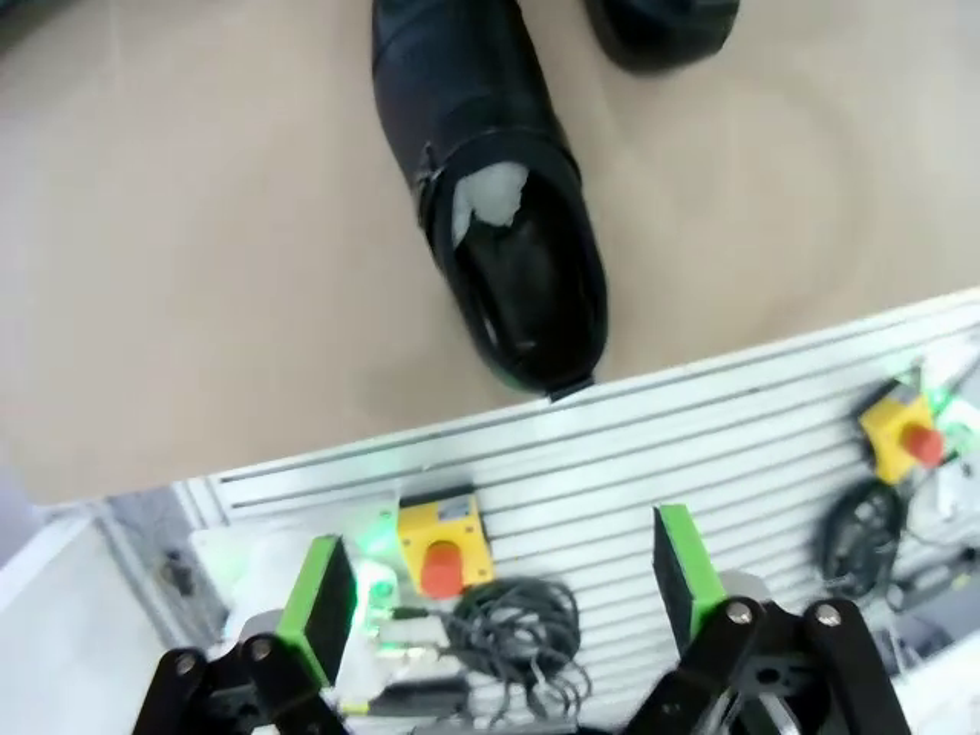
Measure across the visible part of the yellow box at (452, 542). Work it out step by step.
Physical span ~ 7.6 cm
Opposite edges: (403, 554), (485, 535)
Span in the image = sqrt((485 - 403)**2 + (554 - 535)**2) = 84 px
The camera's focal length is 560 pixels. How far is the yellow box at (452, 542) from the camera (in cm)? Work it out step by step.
Depth = focal length * physical span / span in the image = 560 * 7.6 / 84 = 50.7 cm
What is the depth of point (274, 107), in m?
0.291
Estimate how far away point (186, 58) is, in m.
0.275
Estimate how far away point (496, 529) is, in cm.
53.4
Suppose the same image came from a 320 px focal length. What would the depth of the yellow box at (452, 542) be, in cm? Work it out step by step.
Depth = focal length * physical span / span in the image = 320 * 7.6 / 84 = 29.0 cm
